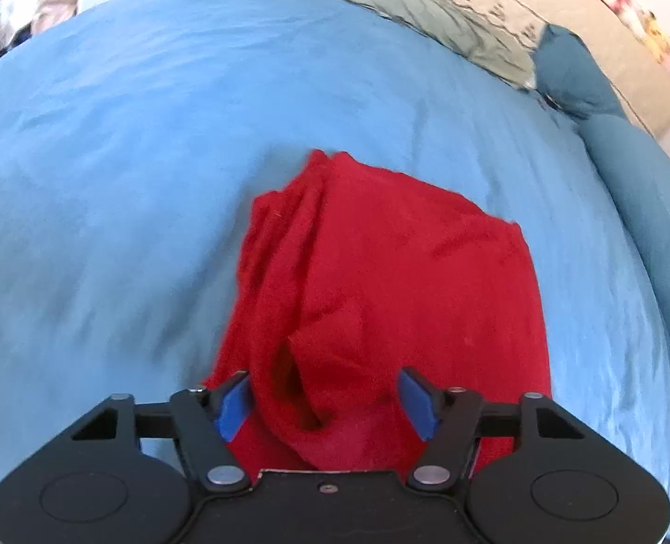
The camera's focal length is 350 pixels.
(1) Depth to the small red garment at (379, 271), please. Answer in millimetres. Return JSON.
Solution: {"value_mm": 205}
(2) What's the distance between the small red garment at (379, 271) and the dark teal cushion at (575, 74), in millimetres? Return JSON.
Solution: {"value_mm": 1312}
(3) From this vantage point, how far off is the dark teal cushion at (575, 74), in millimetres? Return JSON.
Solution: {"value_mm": 886}
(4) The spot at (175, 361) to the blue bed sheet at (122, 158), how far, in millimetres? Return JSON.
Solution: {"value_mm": 166}
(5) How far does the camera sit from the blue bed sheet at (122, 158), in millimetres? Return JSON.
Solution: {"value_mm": 221}
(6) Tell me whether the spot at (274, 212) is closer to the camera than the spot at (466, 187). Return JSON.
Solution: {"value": true}
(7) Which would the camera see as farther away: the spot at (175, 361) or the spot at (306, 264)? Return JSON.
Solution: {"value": "spot at (306, 264)"}
